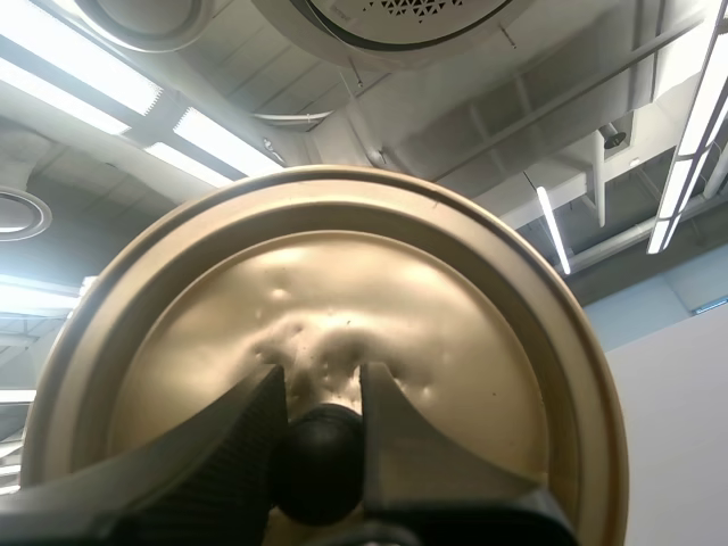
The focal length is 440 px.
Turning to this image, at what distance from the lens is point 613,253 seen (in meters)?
3.51

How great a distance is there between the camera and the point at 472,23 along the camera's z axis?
3.760ft

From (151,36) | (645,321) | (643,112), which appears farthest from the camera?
(645,321)

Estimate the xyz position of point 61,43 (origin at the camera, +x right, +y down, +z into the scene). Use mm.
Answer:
(-656, -482, 927)

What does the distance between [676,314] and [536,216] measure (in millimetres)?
1604

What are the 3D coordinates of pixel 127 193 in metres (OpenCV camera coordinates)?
(-1.383, -0.439, 2.486)

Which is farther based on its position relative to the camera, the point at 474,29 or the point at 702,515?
the point at 474,29

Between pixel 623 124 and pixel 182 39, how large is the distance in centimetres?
194.7

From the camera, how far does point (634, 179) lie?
3.29 m

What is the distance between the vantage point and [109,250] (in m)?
2.72

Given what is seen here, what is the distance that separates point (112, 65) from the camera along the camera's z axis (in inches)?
39.48

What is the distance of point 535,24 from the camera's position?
136.5cm

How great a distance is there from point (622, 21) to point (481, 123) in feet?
1.77

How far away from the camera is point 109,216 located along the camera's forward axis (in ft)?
8.52

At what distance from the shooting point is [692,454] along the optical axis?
0.46 m

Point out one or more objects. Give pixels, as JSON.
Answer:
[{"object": "gold lid", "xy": [455, 330]}]

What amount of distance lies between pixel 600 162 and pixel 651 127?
311 millimetres

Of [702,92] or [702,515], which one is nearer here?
[702,515]
